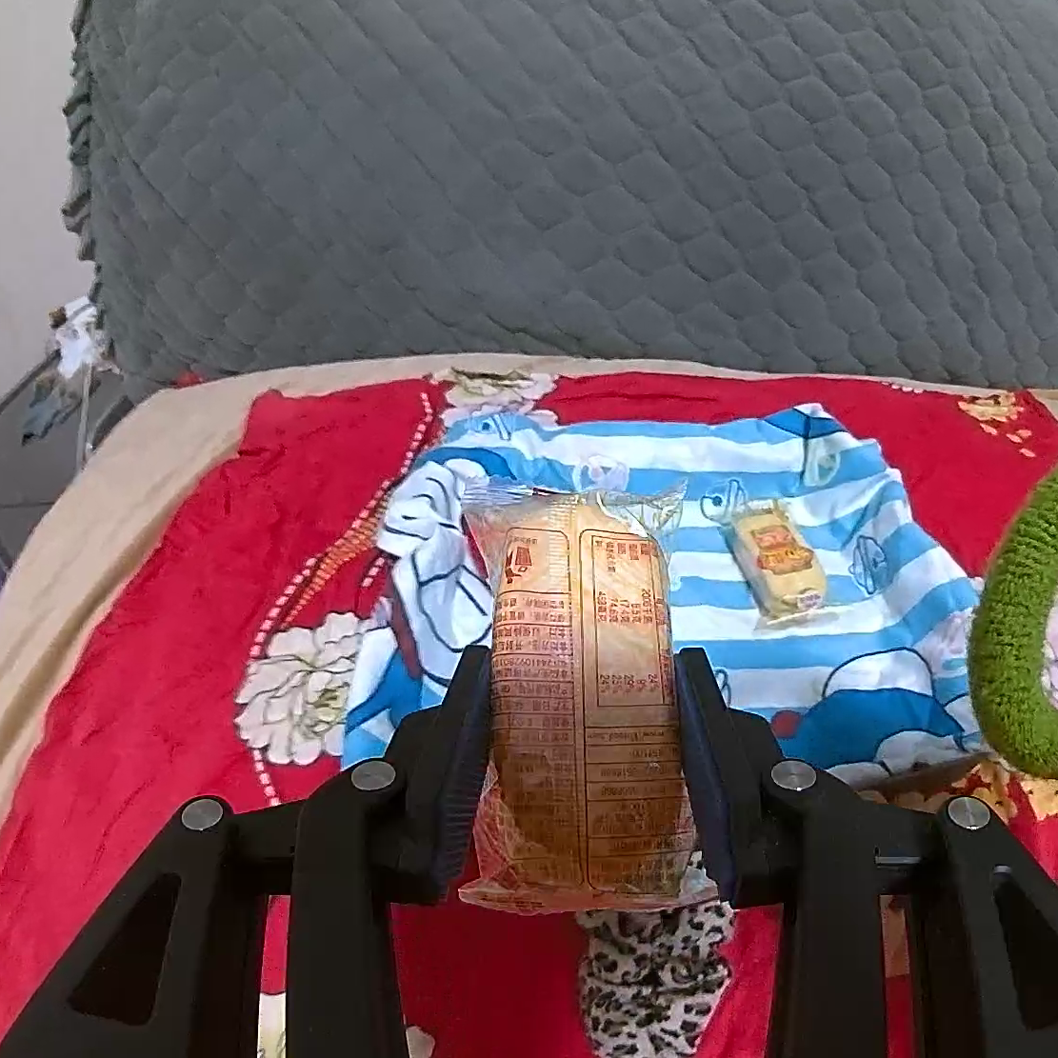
Relative to the bread pack, the small yellow snack is on the right in the image.
Against the bread pack, in depth from the camera, the small yellow snack is farther.
